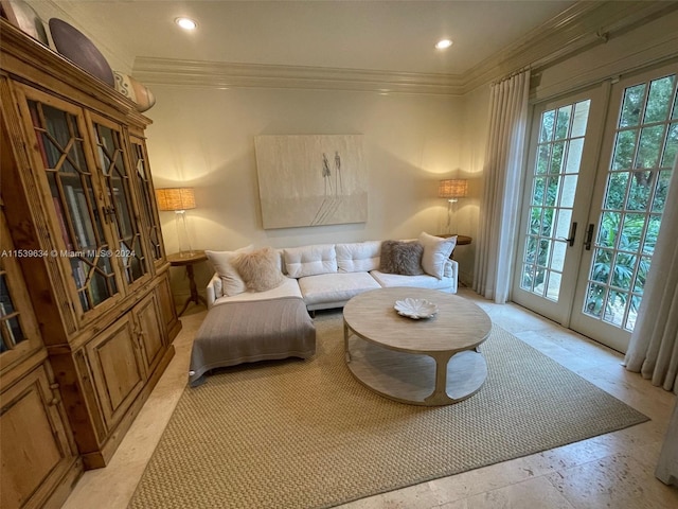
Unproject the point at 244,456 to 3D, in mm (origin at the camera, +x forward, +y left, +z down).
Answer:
(1539, 521, 1110)

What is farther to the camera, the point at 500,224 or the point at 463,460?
the point at 500,224

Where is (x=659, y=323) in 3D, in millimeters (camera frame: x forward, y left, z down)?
(1921, -2199, 476)

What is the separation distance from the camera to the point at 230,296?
2.83m

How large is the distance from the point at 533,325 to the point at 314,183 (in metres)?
2.92

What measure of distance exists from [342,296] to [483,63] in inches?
122

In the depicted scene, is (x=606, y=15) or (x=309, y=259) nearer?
(x=606, y=15)

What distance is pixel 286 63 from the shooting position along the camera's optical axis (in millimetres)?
3090

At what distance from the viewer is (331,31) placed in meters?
2.48

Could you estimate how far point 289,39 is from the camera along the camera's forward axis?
2.60 m

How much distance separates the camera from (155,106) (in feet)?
10.2

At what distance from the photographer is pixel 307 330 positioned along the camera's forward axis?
229 centimetres

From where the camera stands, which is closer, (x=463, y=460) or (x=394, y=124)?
(x=463, y=460)

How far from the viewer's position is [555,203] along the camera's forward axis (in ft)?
9.18

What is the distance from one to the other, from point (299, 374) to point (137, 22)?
3123 mm

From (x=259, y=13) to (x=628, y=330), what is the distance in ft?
12.8

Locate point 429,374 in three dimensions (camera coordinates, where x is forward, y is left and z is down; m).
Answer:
(2.11, -0.68, 0.90)

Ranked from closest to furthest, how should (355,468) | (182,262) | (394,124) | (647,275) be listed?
(355,468)
(647,275)
(182,262)
(394,124)

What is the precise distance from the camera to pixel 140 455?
5.16ft

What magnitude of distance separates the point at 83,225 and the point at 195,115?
86.6 inches

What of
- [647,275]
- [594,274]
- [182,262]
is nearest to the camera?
[647,275]

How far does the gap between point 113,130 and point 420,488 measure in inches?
110

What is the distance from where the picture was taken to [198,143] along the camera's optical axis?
3.27 metres
